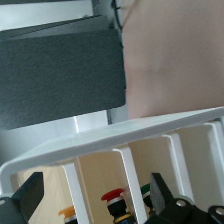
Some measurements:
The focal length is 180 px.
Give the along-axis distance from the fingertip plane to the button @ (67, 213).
Approximately 8.5 centimetres
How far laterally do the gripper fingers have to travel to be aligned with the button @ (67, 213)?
Left by 4.8 centimetres
